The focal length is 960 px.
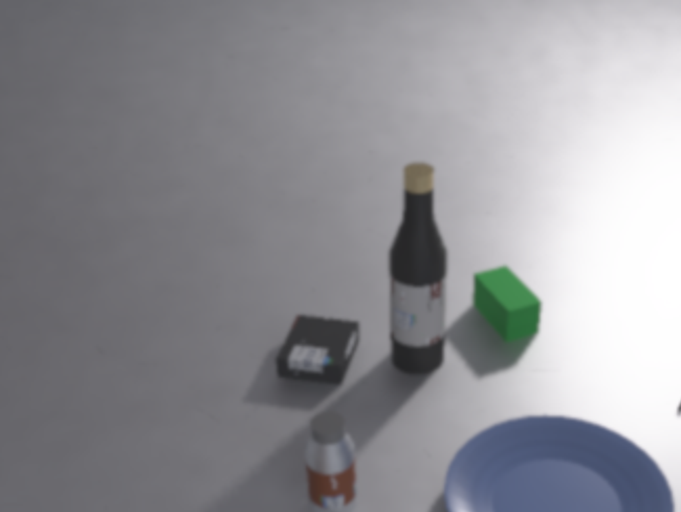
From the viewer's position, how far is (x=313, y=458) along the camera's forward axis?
830 millimetres

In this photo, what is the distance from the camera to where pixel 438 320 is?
1.004 m

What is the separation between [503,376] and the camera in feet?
3.361

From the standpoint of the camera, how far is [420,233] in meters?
0.952

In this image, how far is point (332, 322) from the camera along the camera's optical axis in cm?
107.7

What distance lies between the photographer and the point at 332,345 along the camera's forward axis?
1041 mm

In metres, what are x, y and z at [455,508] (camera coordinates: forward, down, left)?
(0.840, 0.227, -0.103)

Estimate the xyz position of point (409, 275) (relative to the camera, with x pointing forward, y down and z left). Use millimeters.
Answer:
(967, 20, -70)

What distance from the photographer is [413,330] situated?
100.2 cm

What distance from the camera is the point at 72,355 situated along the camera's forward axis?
3.575 ft

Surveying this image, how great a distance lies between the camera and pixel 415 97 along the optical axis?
65.15 inches

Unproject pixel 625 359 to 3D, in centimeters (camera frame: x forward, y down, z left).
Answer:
(103.9, 11.4, -31.7)
